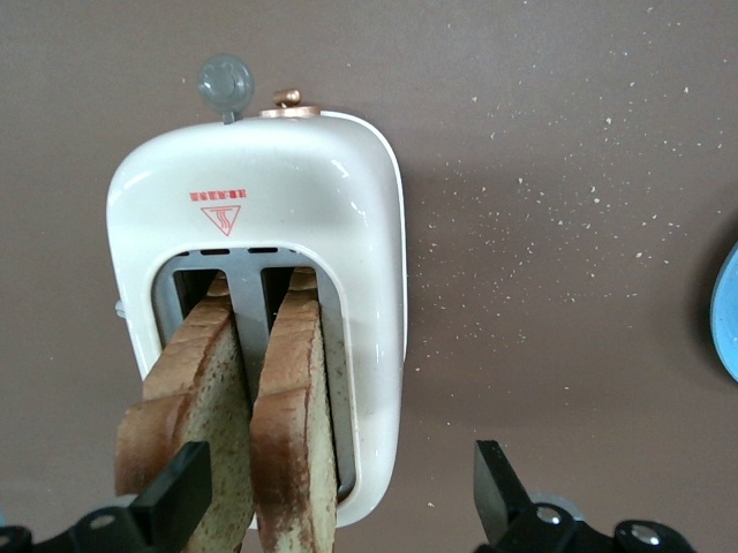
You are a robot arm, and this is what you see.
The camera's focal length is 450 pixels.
Input: If only the brown bread slice at (x=196, y=402) can be moved, which way, left or right, should it go in the camera image to line up with the gripper?
Output: Right.
Input: Would lifting the brown bread slice at (x=196, y=402) straight up in the picture leave it on the left side of the image?
Output: Yes.
